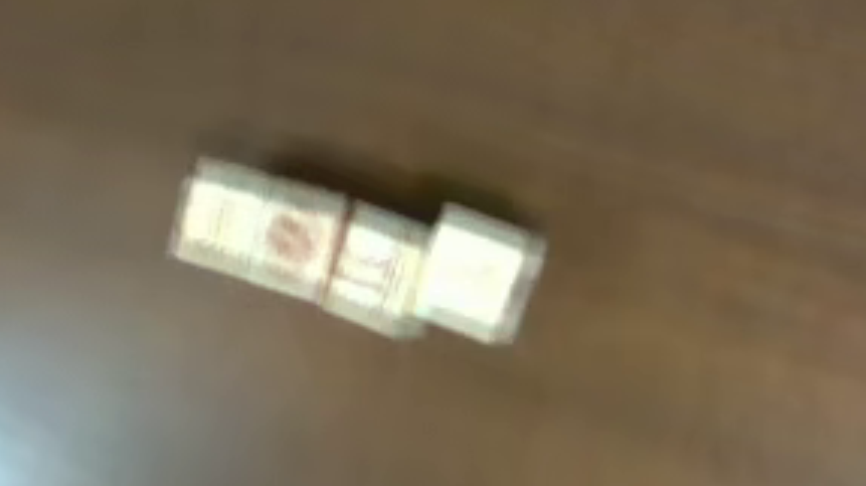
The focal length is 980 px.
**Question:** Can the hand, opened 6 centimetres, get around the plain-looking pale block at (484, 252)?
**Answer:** Yes.

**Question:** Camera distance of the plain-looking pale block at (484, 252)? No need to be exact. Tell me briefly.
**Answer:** About 32 centimetres.

